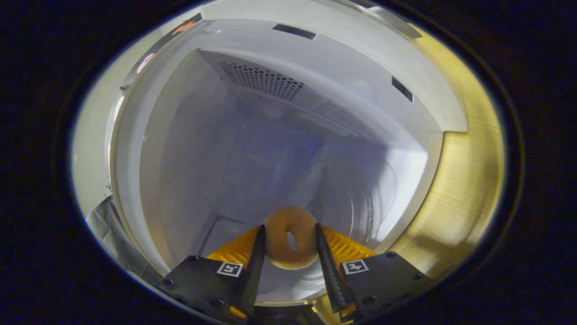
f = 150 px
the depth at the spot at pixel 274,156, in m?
About 0.302 m.
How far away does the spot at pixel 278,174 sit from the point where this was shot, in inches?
Roughly 12.0 in from the viewpoint.
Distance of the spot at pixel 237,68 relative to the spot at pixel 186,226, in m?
They're about 0.207 m apart.
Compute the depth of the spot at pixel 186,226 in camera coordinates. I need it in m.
About 0.140 m.
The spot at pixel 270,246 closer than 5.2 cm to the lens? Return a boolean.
False
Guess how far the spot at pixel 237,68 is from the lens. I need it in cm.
Approximately 6.8 cm.
